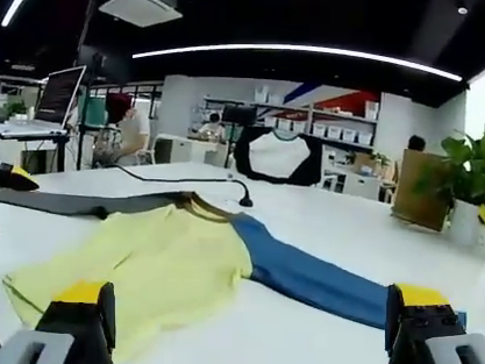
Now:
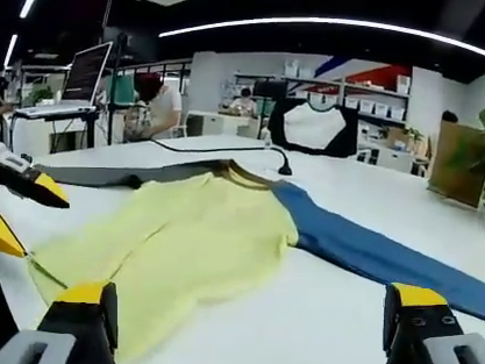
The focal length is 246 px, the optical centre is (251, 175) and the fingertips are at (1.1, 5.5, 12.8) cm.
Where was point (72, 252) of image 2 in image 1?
[45, 278]
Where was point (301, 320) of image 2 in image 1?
[252, 346]
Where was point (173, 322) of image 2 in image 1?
[138, 345]
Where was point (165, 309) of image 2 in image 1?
[130, 333]
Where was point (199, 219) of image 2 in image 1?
[163, 249]
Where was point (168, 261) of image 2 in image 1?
[132, 289]
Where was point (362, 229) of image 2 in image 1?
[316, 260]
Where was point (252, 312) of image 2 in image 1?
[208, 337]
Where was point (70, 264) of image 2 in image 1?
[44, 289]
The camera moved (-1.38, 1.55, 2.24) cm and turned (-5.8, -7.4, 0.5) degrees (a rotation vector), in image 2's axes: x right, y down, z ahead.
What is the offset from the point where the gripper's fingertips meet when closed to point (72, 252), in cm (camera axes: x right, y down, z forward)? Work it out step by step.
Same point in image 1: (45, 278)
Lens distortion: too large to triangulate
Estimated depth ≈ 18.6 cm
Right of the camera ≈ -17.7 cm
Down from the camera ≈ 7.6 cm
Offset = (right, down, depth) − fingertips = (-17.7, 7.6, 18.6) − (1.1, 5.5, 12.8) = (-18.8, 2.1, 5.8) cm
Would closing now pinch that exact spot? no
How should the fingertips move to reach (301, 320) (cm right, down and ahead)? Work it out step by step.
Same point in image 1: (252, 346)
Lens distortion: too large to triangulate
Estimated depth ≈ 16.7 cm
Right of the camera ≈ 4.0 cm
Down from the camera ≈ 11.5 cm
Offset = (right, down, depth) − fingertips = (4.0, 11.5, 16.7) − (1.1, 5.5, 12.8) = (2.9, 6.0, 3.9) cm
Would closing now pinch that exact spot? no
